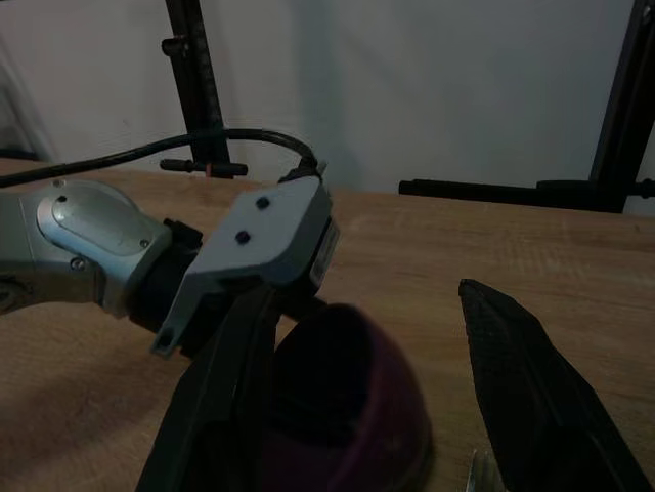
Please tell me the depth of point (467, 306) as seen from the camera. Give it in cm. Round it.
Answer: 10
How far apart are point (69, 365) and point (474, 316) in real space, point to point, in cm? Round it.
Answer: 33
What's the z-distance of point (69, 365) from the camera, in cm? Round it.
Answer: 31
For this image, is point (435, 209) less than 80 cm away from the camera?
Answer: Yes
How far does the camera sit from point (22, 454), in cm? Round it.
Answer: 26
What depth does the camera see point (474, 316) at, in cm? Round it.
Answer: 10
